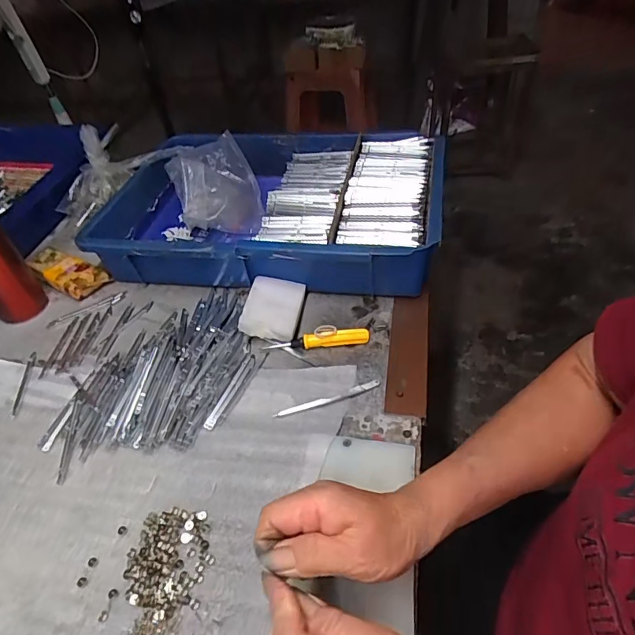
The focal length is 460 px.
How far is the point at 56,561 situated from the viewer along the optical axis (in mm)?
360

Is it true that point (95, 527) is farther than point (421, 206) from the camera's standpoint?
No

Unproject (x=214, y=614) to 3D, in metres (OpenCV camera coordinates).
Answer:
(-0.073, 0.211, 0.325)

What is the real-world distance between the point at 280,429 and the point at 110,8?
62.78 inches

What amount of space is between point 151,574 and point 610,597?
0.298 m

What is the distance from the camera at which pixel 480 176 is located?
66.14 inches

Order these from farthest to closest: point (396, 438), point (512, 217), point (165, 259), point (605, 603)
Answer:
point (512, 217), point (165, 259), point (396, 438), point (605, 603)

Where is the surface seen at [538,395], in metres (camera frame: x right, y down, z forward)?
(0.157, 0.056, 0.325)

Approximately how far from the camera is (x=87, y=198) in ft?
2.248

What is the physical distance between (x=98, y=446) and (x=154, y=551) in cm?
12.1

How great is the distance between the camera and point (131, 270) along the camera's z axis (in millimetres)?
559

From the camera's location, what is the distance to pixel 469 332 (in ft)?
4.227

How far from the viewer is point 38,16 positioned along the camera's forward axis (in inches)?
58.56

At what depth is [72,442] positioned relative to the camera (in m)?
0.427

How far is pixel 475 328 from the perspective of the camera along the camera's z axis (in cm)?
130.2

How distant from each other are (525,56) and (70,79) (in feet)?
5.124

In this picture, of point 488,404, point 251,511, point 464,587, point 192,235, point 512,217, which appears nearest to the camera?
point 251,511

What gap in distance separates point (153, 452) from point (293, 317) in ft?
0.621

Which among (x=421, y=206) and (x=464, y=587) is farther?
(x=421, y=206)

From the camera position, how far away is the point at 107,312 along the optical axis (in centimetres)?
55.8

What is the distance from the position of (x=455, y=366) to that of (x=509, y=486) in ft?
3.033

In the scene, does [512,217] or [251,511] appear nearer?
[251,511]

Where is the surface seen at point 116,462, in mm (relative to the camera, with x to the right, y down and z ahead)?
(-182, 131, 415)
